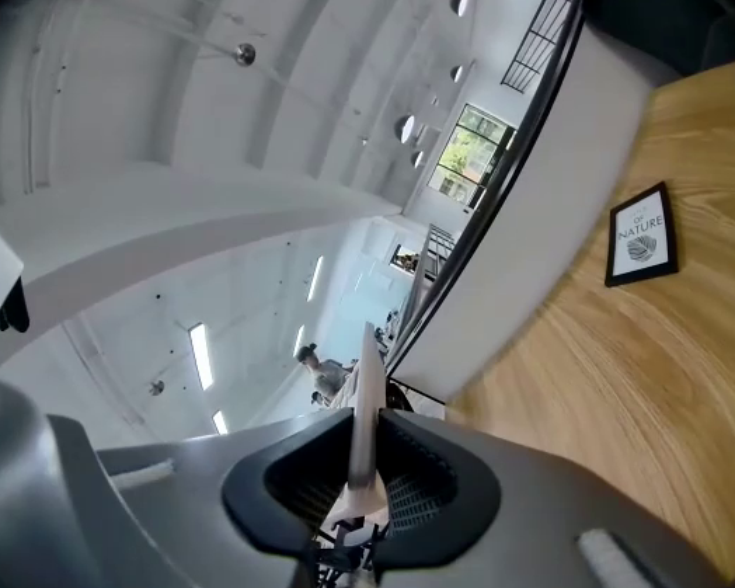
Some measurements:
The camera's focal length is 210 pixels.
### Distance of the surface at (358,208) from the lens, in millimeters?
Maybe 3558 millimeters.

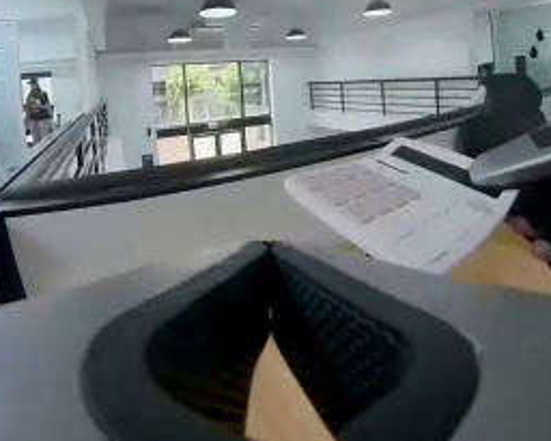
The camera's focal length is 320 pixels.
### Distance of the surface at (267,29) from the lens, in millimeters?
Maybe 6629 millimeters.

